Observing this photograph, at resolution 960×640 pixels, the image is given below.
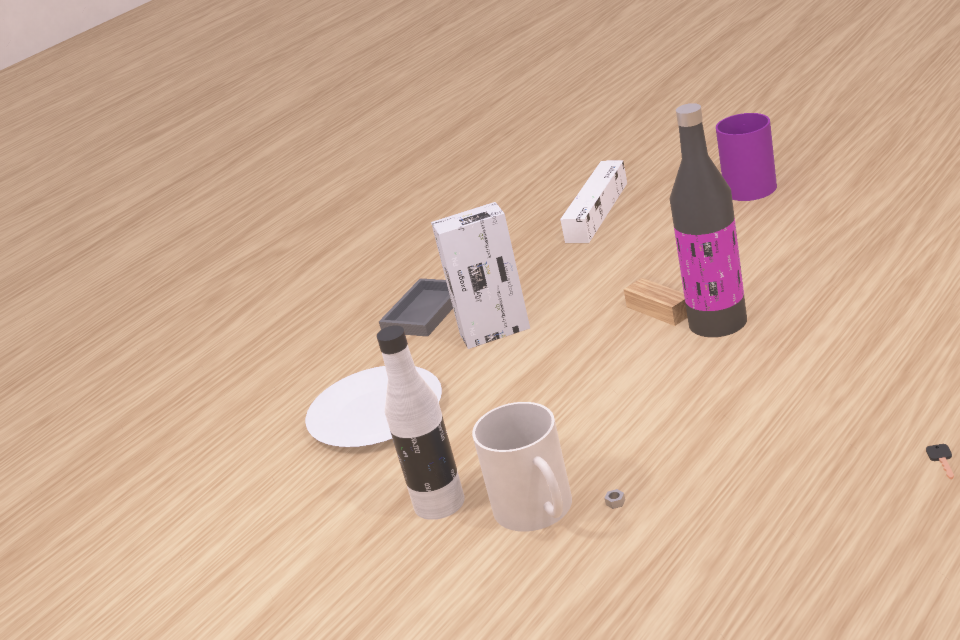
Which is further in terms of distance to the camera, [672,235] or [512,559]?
[672,235]

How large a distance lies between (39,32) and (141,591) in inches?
106.20

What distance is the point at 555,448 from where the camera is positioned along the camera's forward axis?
1.350 metres

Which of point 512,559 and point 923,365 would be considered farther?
point 923,365

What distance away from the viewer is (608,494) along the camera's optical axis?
1383 mm

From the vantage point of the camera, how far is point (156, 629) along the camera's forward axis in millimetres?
1365

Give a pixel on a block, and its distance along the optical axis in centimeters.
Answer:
(656,301), 167.8 centimeters

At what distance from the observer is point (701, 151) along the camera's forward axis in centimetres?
152.3

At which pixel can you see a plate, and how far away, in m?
(356,409), 1.653 m

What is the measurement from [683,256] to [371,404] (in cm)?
44.6

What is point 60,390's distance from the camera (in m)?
1.880

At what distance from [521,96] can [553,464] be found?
1.329m

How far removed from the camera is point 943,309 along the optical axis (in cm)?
157.1

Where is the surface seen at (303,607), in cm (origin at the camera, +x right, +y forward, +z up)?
(-18.8, 134.5, -30.6)

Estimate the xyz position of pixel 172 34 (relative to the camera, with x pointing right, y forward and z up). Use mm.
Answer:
(-864, 3554, 802)

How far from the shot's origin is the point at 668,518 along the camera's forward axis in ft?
4.408

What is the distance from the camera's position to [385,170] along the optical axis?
2351 mm

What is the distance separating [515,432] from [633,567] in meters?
0.212

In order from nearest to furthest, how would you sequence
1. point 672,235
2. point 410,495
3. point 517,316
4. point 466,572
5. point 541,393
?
point 466,572, point 410,495, point 541,393, point 517,316, point 672,235
